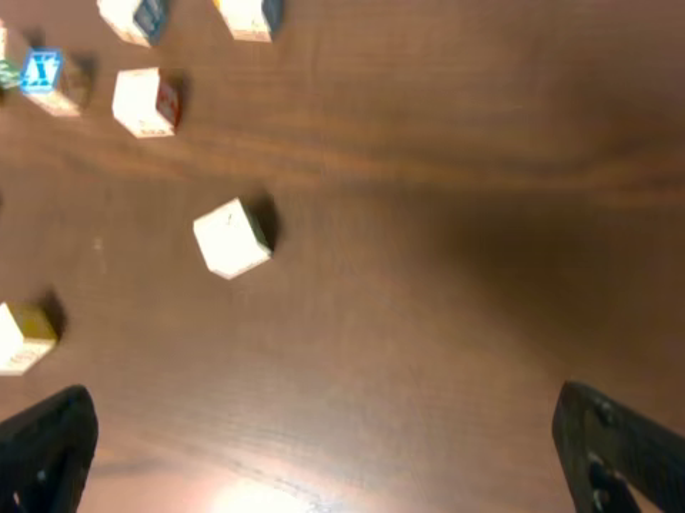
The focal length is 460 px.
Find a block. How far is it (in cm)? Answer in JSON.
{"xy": [236, 248], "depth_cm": 25.8}
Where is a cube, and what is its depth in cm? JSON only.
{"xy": [146, 97], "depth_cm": 29.3}
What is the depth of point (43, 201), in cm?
33.2
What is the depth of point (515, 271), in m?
0.252
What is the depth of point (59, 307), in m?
0.308
